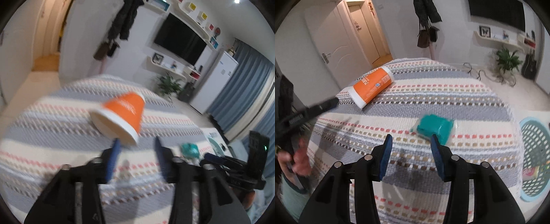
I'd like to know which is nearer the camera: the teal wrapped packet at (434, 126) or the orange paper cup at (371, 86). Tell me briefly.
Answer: The teal wrapped packet, it seems.
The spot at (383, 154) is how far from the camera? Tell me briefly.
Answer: Around 3.2 in.
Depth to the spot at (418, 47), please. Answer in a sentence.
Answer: The depth is 57.4 in.
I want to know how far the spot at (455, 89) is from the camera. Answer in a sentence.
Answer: The spot at (455, 89) sits about 8.8 in away.
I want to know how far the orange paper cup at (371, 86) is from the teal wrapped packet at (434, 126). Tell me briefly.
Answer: Just about 7.2 in.
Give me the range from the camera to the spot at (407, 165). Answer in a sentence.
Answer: That's 5.9 in.
